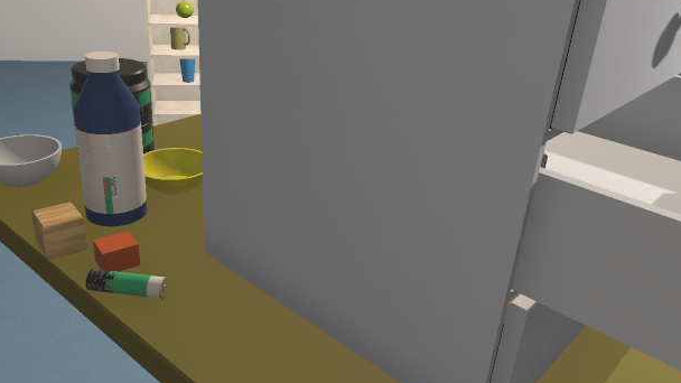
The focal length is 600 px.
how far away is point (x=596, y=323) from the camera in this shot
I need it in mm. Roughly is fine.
340

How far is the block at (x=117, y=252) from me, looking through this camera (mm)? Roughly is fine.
532

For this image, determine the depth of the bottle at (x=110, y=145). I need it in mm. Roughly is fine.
571

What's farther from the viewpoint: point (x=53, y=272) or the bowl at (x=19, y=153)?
bowl at (x=19, y=153)

